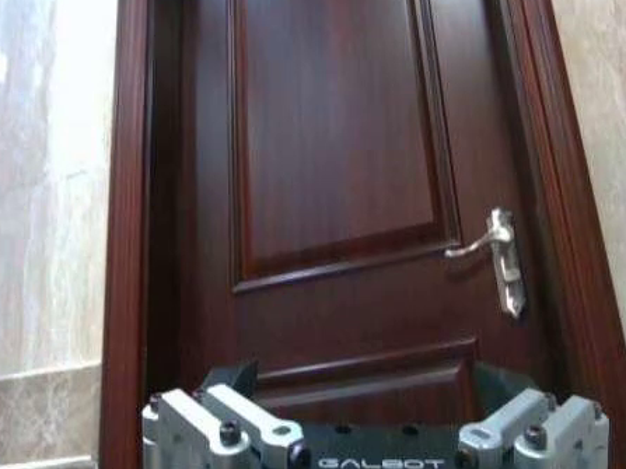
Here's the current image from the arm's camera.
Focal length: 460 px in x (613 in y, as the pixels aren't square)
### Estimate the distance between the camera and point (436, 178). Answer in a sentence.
Seen from the camera, point (436, 178) lies at a depth of 83.4 cm.

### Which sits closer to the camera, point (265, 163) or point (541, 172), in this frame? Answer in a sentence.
Weighing point (265, 163) against point (541, 172) for camera distance, the nearer is point (541, 172).

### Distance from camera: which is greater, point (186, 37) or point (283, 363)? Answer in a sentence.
When point (186, 37) and point (283, 363) are compared by camera distance, the farther is point (186, 37).

